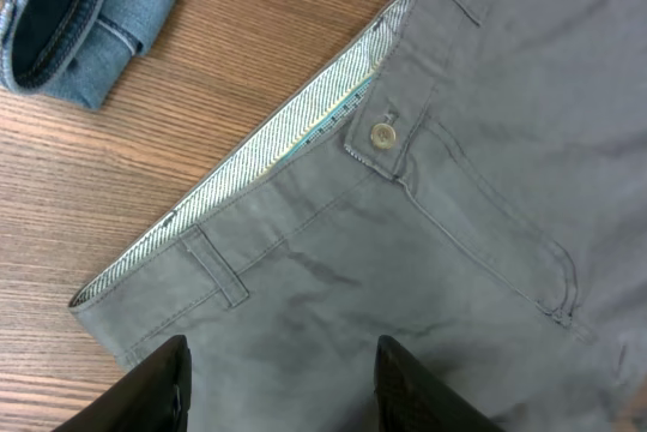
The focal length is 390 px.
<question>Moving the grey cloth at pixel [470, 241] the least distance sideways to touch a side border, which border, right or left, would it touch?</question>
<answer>right</answer>
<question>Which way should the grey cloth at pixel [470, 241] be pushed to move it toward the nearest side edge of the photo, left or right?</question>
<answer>right</answer>
